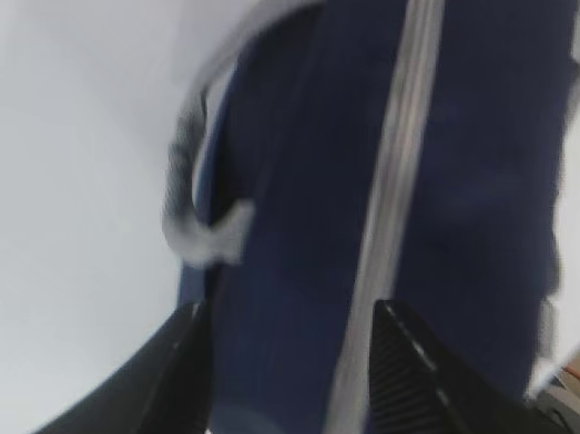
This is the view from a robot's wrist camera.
Report the depth value at point (21,291). (in cm)
36.0
how far point (19,152) from point (560,227)
(in cm)
39.5
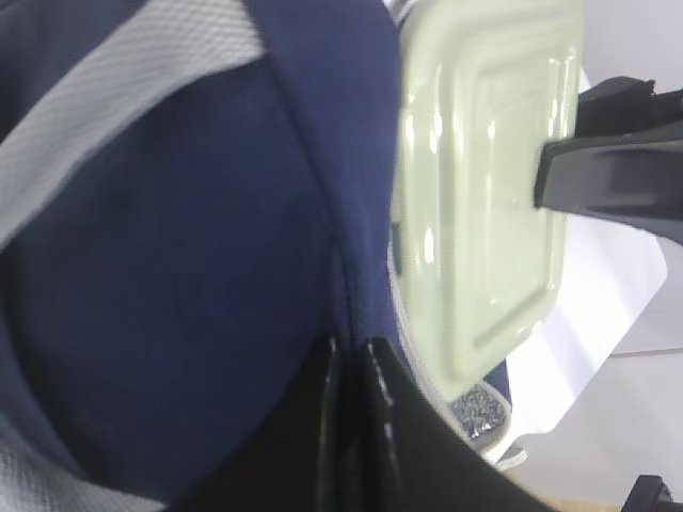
Report the depth value at point (594,413). (in cm)
103.2
how far point (619,64) from point (662,51)
(in cm)
5.4
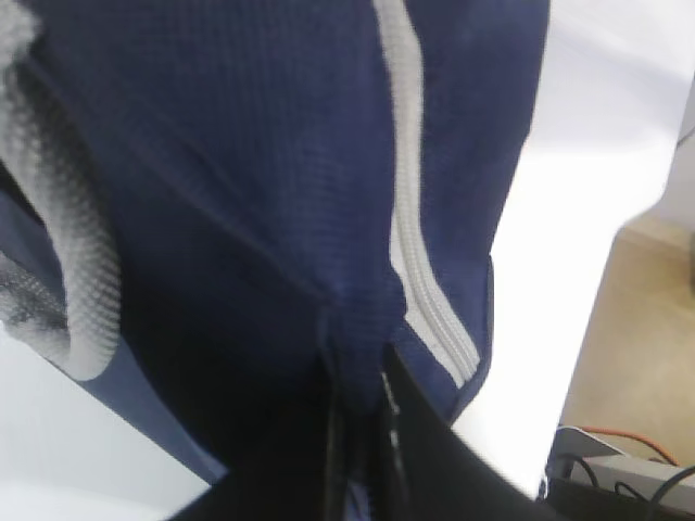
Report the depth value at point (580,83). (in cm)
43.4
how far point (530,428) from point (580,83)
(in cm)
28.1
